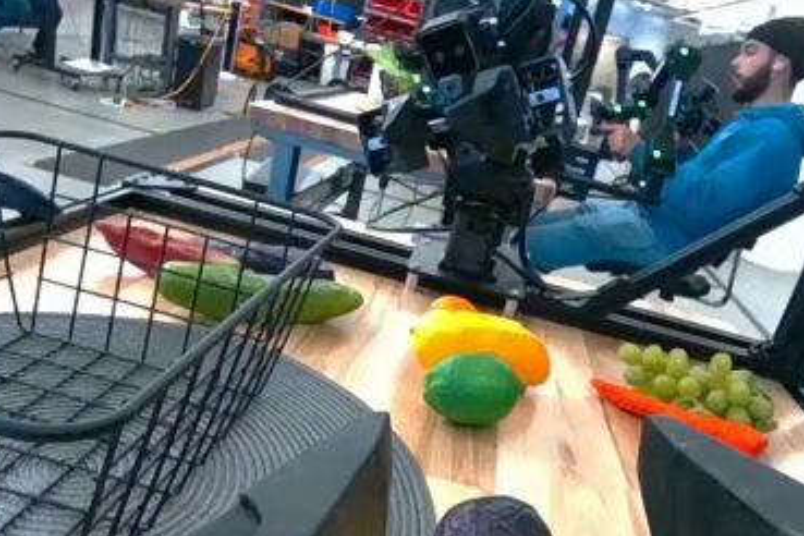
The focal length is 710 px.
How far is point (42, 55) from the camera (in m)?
4.56
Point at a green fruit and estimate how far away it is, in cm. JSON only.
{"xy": [471, 382], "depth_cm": 48.2}
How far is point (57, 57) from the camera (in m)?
4.68
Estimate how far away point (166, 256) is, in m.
0.59
